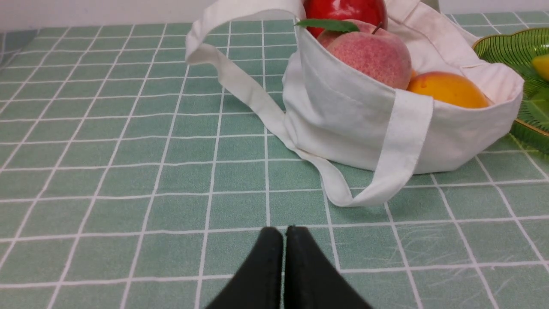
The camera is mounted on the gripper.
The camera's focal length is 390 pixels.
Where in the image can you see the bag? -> 343,116
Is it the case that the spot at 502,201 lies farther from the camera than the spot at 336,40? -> yes
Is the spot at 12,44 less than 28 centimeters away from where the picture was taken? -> no
